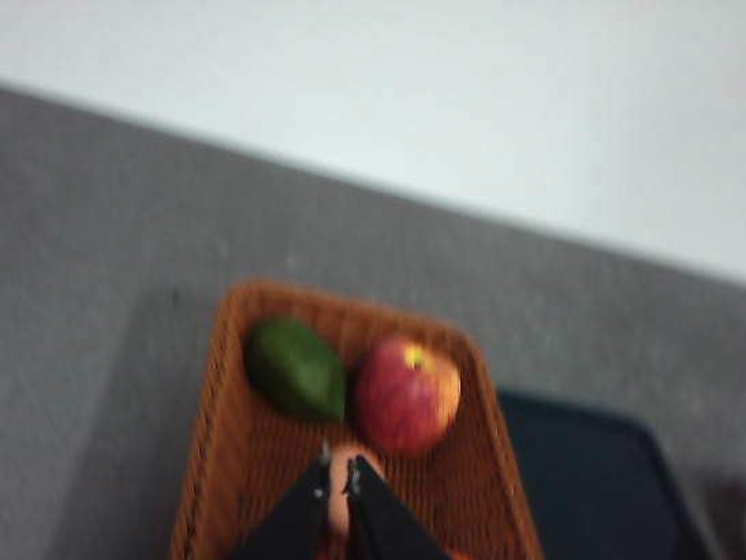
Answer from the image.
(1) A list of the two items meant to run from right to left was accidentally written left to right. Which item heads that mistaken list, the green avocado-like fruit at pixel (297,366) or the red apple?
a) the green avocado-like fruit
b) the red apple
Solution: a
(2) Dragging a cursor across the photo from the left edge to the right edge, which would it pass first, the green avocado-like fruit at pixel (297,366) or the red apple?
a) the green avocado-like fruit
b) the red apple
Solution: a
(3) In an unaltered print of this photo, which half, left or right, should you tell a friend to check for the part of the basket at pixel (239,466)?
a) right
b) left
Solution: b
